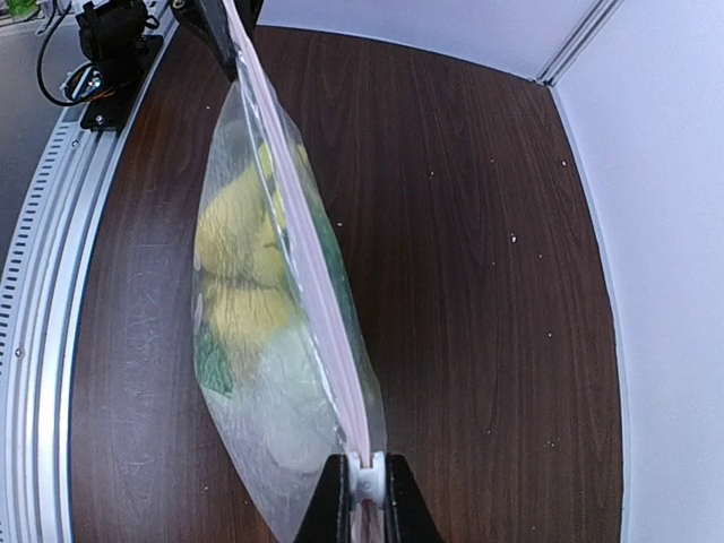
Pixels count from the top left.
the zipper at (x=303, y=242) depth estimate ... 9cm
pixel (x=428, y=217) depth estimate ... 47cm
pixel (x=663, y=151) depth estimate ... 43cm
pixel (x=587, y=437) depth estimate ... 42cm
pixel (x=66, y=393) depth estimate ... 30cm
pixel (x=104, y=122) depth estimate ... 40cm
